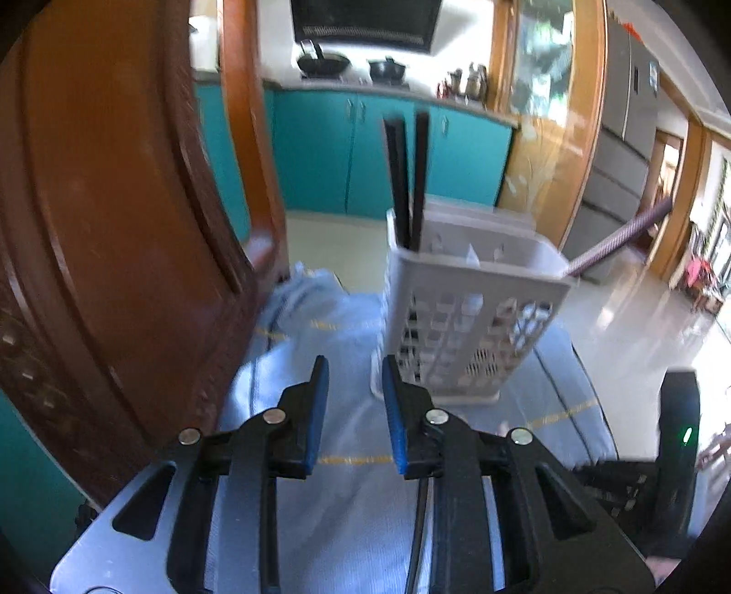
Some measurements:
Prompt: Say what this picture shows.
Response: A gripper is reaching over a blue cloth towards a pale plastic basket holding dark sticks, with a kitchen in the background.

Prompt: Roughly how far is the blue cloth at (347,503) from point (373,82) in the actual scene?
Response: About 180.1 cm

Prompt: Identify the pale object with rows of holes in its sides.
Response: It is a plastic basket.

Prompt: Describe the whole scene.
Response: A pale plastic basket with dark sticks in it stands on a surface covered by a blue cloth, with black gripper fingers in front and a carved brown wooden piece on the left. Behind it is a kitchen with teal cabinets, pots on the counter and a dark hood above. On the right, a shiny pale floor leads past a grey refrigerator to a doorway.

